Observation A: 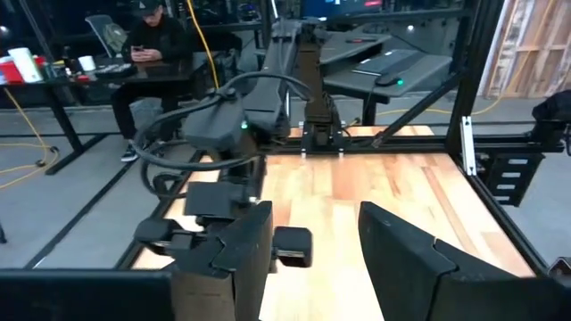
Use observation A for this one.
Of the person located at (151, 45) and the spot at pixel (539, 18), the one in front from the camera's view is the person located at (151, 45).
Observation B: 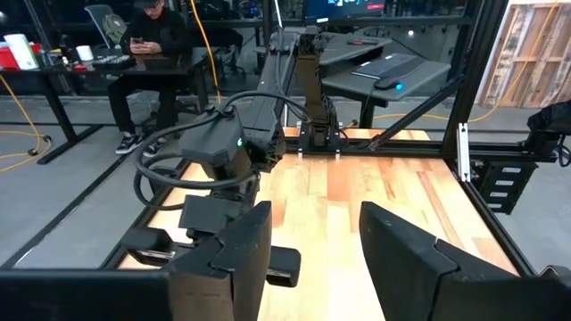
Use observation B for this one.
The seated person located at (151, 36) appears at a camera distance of 2.37 m.
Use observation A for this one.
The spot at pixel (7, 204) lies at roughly 2.12 m from the camera.
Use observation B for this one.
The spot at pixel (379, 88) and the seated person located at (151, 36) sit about 2.08 m from each other.
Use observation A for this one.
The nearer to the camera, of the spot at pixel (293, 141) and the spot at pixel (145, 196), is the spot at pixel (293, 141).
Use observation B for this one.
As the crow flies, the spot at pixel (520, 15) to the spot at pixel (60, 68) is 3.98 m.
